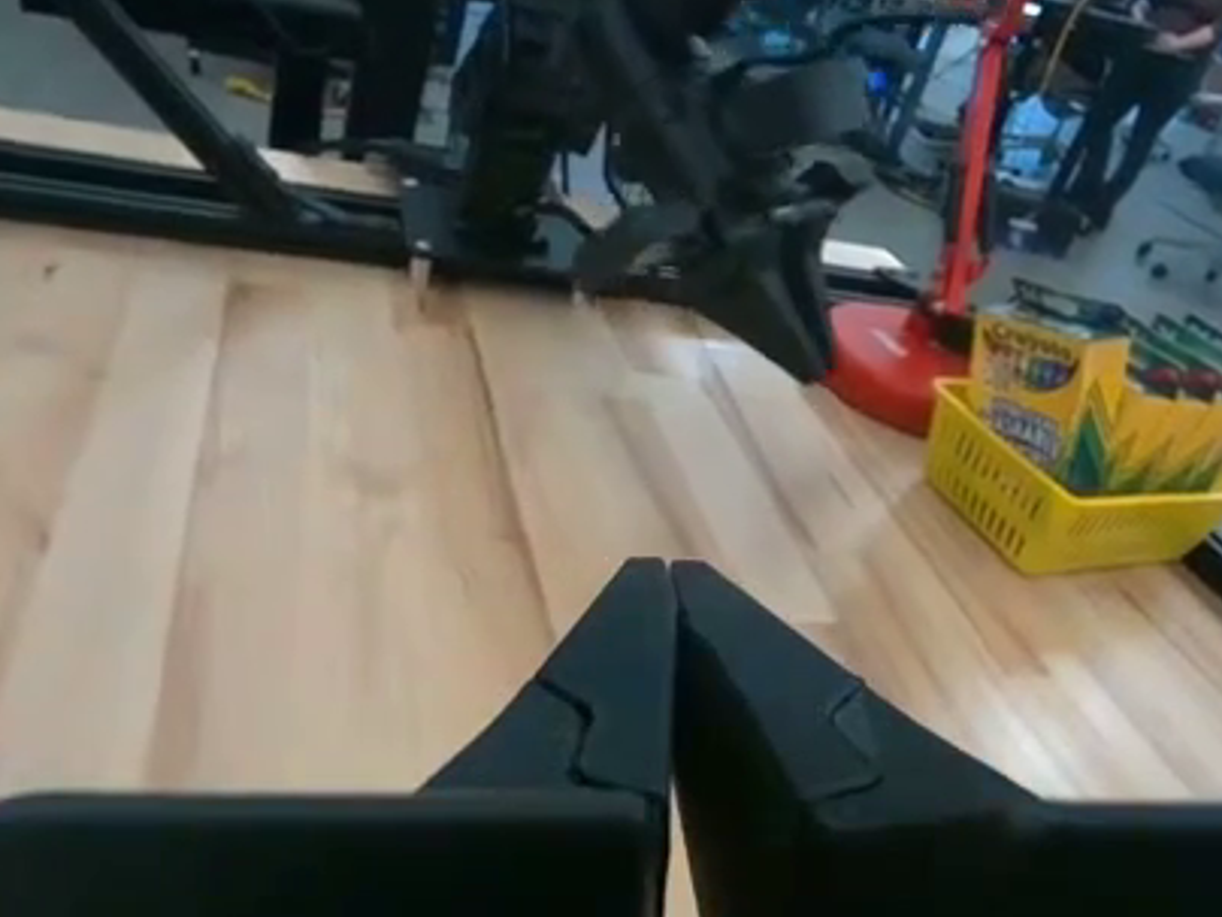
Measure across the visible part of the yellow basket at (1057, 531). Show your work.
Actual span ≈ 15.3 cm
Edge pixels: (926, 455), (1196, 543)
Apparent span = √((1196 − 926)² + (543 − 455)²) = 284 px
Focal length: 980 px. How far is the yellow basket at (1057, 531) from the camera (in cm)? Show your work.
Depth = focal length × actual span ÷ apparent span = 980 × 15.3 ÷ 284 = 52.8 cm
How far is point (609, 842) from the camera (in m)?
0.036
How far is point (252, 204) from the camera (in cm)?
58.5
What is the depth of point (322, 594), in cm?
37.1
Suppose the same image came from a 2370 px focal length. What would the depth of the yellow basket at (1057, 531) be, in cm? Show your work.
Depth = focal length × actual span ÷ apparent span = 2370 × 15.3 ÷ 284 = 127.7 cm
